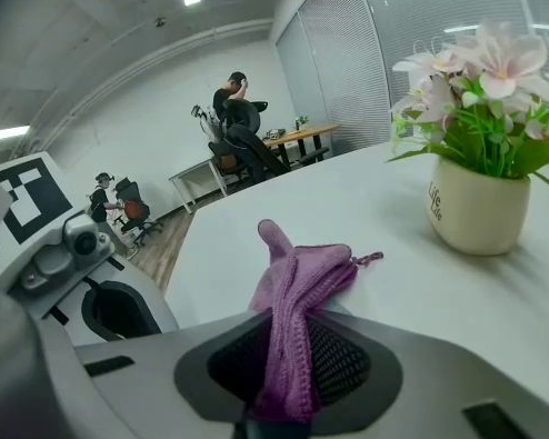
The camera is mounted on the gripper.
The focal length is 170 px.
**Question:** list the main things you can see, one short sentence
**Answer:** There's a purple cloth in the gripper, a white table, a pot of pink flowers, office chairs, a wooden-topped table and two people.

**Question:** If I'm looking through this camera, how far away is the cloth at x=295, y=296? Give it in centimetres.
**Answer:** about 10.0 centimeters

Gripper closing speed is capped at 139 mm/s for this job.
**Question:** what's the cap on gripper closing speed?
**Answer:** 139 mm/s

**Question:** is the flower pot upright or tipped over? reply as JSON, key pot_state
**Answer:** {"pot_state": "upright"}

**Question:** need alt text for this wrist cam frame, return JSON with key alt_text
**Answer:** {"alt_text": "Gripper camera view of a purple cloth held above a white table, with a pot of pink flowers to the right and two people in an office behind."}

